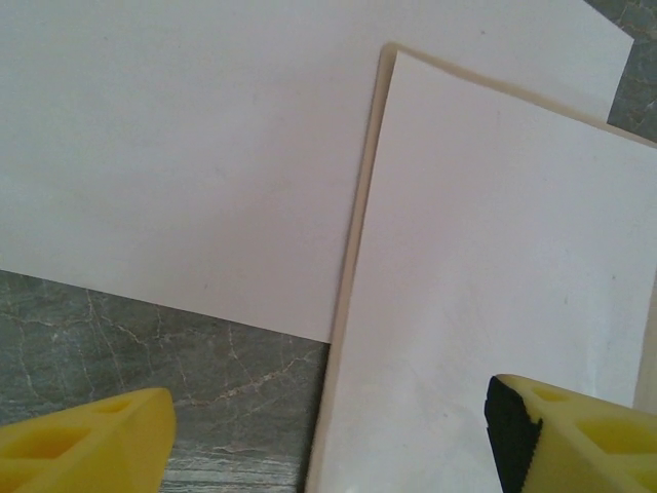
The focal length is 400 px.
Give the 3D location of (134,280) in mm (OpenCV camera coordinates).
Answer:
(-73, 13, 155)

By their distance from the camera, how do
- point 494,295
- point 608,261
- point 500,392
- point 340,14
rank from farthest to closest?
point 608,261 > point 494,295 > point 340,14 > point 500,392

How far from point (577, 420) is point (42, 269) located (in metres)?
0.16

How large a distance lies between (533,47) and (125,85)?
7.81 inches

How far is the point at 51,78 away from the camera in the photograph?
138 millimetres

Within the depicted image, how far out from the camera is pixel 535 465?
0.07 m

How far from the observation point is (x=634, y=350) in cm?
26.5

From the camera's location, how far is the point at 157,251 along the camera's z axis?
15.7 cm

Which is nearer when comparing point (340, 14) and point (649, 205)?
point (340, 14)

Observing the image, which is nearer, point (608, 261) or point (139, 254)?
point (139, 254)

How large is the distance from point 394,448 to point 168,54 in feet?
0.68

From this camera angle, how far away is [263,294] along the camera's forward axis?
173mm

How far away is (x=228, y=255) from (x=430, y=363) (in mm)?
118

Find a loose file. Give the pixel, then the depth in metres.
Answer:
(185, 154), 0.156 metres

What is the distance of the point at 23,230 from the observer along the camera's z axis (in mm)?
140

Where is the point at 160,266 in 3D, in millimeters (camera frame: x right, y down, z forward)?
(-64, 7, 158)

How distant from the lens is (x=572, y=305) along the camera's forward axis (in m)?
0.24

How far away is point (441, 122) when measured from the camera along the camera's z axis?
0.640ft
